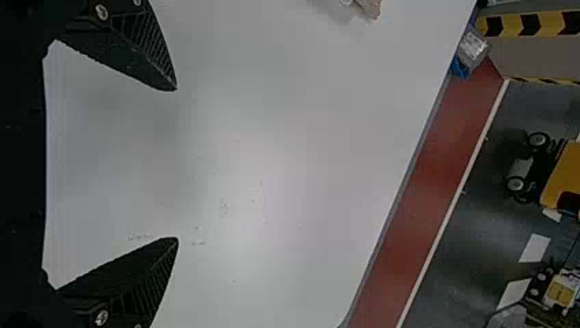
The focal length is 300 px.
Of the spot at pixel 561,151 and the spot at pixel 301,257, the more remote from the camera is the spot at pixel 561,151.
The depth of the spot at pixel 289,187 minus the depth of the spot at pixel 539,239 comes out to -204 in.
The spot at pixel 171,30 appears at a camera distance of 8 in.
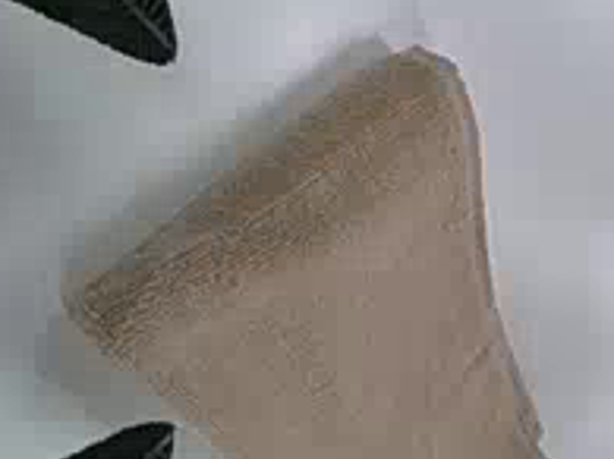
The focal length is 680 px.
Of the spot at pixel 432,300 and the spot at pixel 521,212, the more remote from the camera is the spot at pixel 521,212.
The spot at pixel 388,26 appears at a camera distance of 12 in.
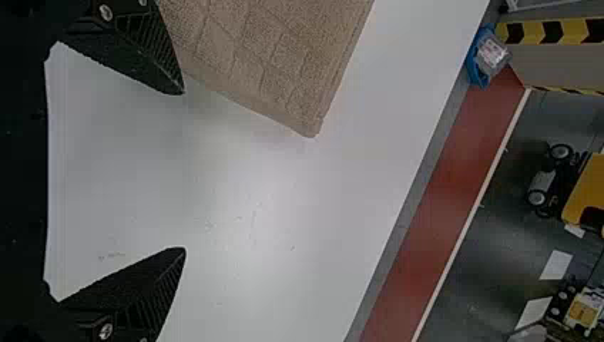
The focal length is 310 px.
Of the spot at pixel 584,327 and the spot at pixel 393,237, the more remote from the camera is the spot at pixel 584,327.
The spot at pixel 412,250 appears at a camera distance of 86 in.
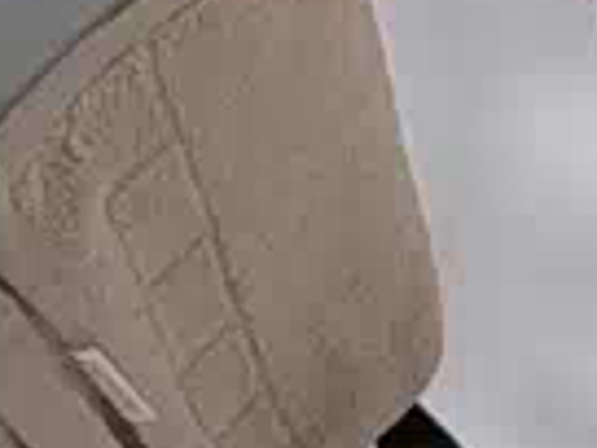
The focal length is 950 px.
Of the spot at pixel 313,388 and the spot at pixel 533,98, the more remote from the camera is the spot at pixel 533,98.
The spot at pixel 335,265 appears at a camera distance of 12 in.
